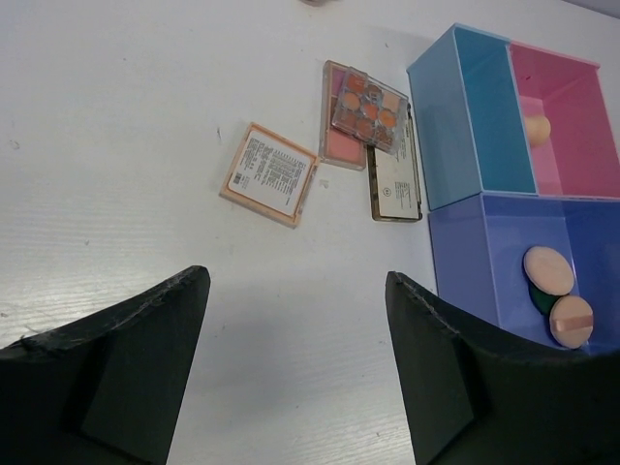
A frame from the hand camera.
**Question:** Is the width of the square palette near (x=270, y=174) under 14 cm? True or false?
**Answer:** True.

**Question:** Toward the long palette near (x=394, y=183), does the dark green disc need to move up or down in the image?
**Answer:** Up.

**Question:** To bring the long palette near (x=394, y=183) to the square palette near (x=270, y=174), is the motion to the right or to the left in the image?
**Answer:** Left.

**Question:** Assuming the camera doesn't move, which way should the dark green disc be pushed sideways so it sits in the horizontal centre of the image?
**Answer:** Left.

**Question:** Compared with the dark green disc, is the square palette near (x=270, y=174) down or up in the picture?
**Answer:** Up.

